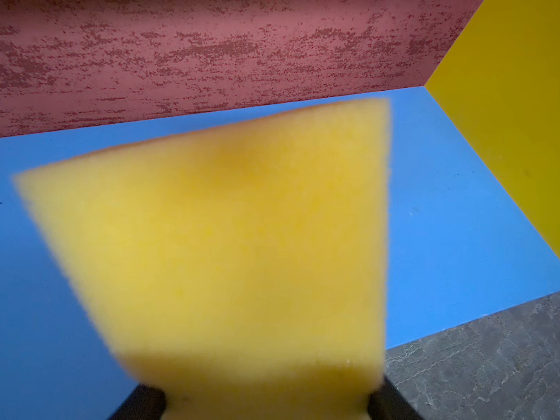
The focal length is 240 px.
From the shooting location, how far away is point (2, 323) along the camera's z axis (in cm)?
12.1

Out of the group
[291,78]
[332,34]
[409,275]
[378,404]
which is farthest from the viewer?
[291,78]

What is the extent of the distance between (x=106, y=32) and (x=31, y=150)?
0.518ft

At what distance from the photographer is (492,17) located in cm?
19.8

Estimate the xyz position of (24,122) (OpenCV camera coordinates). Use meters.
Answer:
(-0.358, -0.114, 0.305)

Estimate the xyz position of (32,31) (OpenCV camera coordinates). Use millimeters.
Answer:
(-258, -174, 227)

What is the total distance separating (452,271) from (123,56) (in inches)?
15.15

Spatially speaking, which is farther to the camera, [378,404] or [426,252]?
[426,252]

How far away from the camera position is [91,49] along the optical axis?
255 mm

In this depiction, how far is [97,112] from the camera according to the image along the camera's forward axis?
1.050 feet

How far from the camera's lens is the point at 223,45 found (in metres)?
0.29

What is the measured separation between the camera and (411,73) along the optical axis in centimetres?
40.5

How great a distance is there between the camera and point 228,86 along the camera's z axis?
13.32 inches

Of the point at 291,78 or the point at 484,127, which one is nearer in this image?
the point at 484,127

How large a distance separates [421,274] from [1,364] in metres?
0.25

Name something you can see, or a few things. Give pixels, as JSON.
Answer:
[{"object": "yellow sponge", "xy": [221, 236]}]

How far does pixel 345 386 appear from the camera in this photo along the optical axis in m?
0.07

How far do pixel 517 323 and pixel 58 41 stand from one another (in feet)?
2.03
